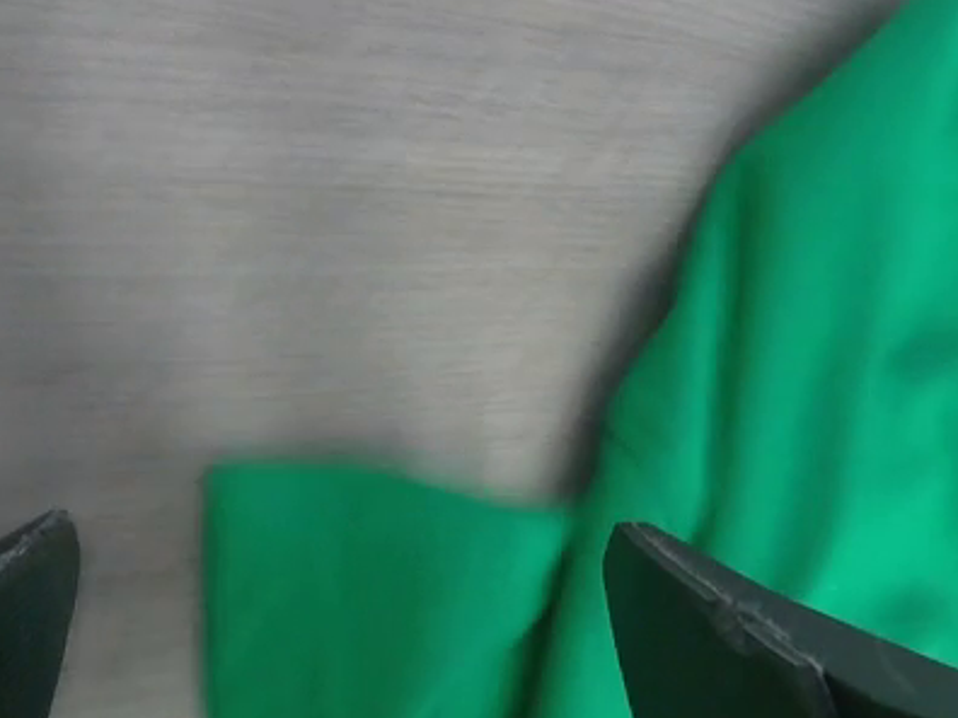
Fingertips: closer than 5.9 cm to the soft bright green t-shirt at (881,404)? nope
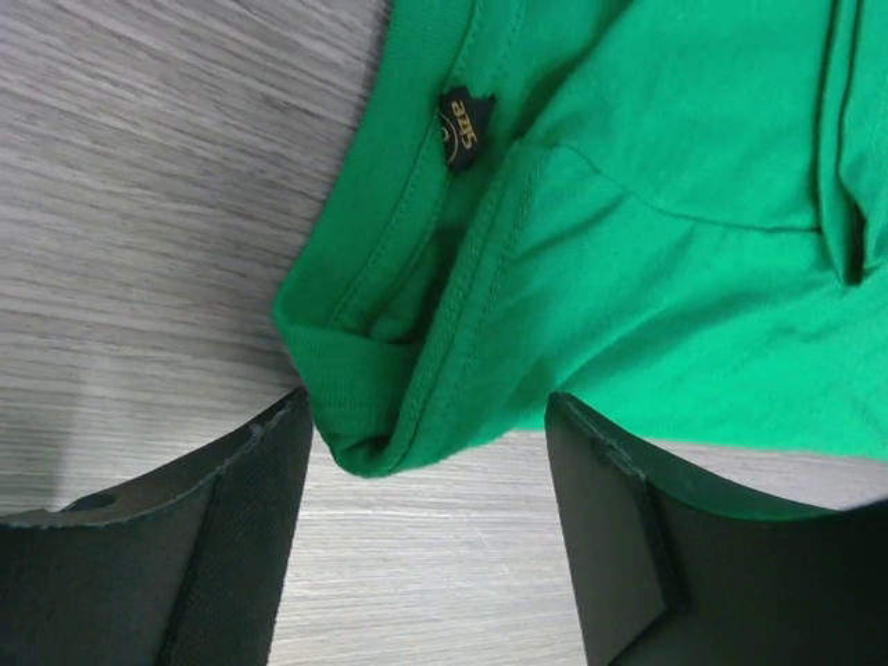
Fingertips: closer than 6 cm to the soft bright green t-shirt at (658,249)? nope
